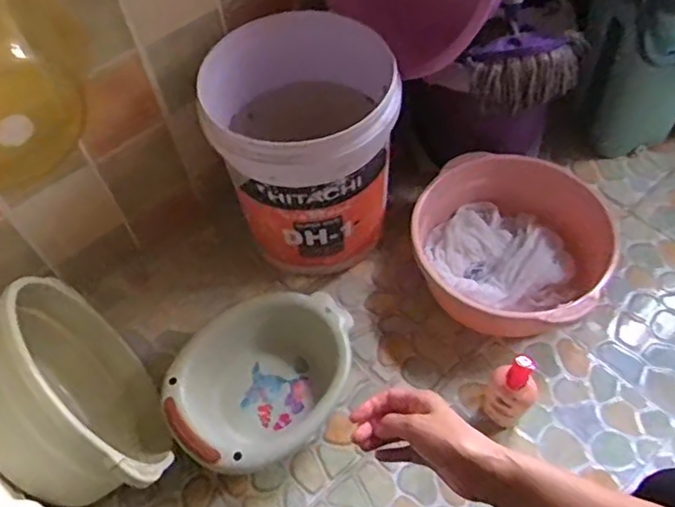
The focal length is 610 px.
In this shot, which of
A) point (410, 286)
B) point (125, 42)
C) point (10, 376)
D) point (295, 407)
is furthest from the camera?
point (410, 286)

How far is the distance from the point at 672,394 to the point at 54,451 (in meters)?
0.929

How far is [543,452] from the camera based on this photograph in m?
0.947

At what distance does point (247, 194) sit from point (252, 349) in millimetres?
258

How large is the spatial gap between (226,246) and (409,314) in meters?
0.367

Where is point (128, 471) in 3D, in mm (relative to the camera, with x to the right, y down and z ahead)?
(-256, 268, 752)

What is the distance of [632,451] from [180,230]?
844 mm

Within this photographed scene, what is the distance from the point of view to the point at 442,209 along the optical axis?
3.831 ft

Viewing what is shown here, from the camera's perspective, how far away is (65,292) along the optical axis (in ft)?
3.078

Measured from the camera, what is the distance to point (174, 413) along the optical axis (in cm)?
89.7

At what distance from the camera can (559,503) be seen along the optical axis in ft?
1.544

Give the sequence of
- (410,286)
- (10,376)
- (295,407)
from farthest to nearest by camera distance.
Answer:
(410,286)
(295,407)
(10,376)

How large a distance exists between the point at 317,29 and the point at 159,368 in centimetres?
62.5

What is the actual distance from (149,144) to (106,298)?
28.1cm

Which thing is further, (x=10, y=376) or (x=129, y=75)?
(x=129, y=75)

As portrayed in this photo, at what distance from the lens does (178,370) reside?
38.71 inches

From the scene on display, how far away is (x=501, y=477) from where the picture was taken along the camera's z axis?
48.7 cm

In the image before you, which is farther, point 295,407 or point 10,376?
point 295,407

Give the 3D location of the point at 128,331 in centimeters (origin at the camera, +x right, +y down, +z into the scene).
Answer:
(-37.3, 13.9, 109.3)

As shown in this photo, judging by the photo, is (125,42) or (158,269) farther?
(158,269)

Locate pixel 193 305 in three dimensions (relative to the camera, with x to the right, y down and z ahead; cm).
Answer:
(-27.3, 9.7, 115.5)

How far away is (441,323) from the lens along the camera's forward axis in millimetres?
1068

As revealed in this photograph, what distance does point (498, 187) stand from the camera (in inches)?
42.69
